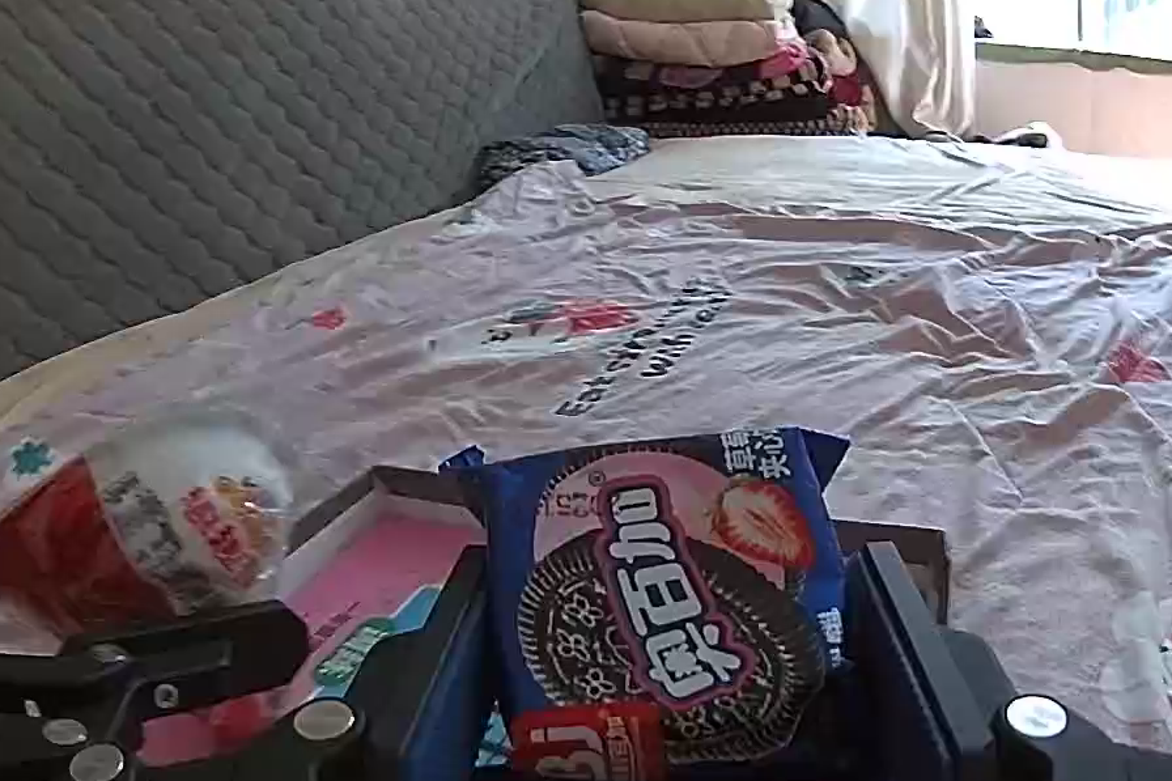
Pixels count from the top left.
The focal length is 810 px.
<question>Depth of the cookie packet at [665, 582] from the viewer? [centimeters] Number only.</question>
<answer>10.3</answer>
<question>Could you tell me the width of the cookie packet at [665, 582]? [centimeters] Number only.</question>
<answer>4.6</answer>
